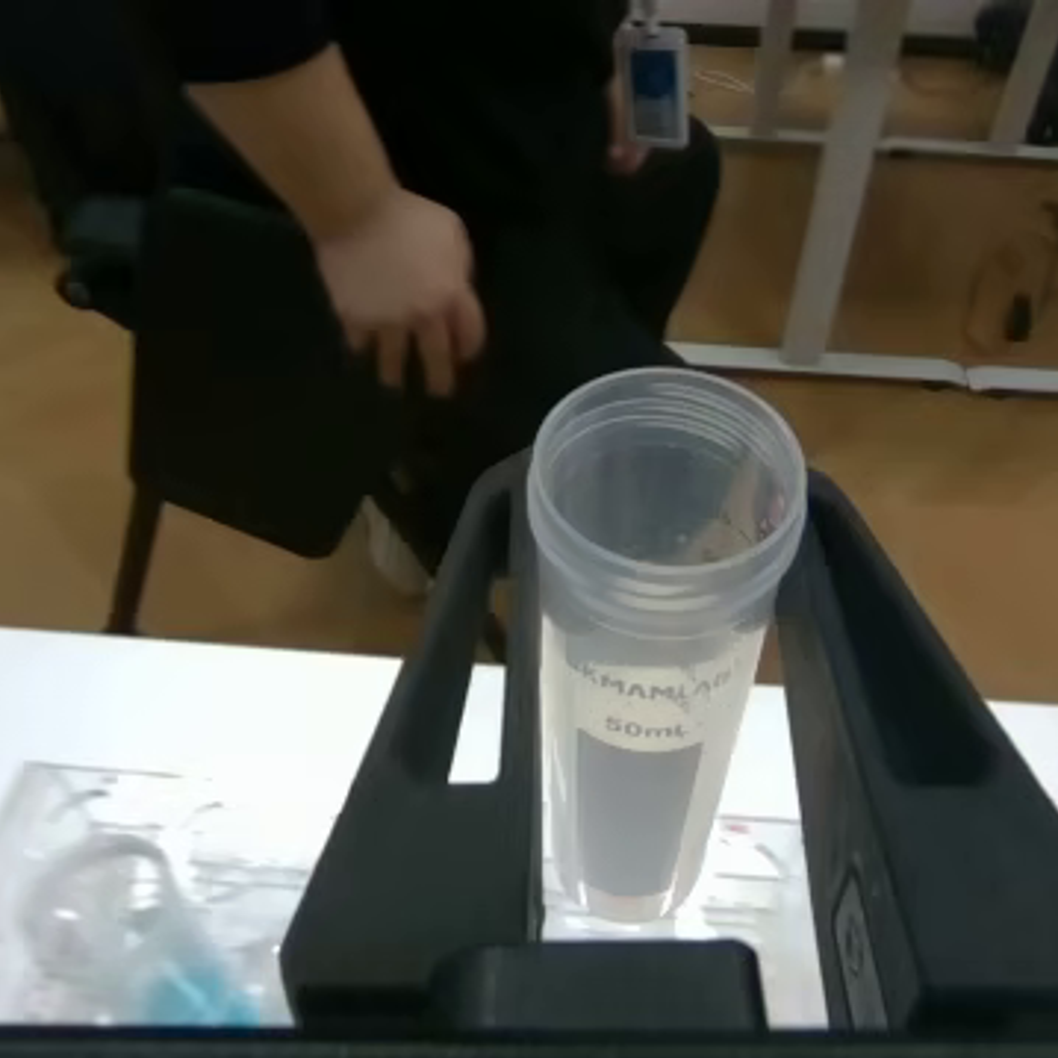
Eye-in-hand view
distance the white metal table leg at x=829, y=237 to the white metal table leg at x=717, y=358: 28.5 centimetres
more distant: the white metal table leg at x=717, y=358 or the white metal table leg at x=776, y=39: the white metal table leg at x=776, y=39
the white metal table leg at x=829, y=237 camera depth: 149.0 centimetres
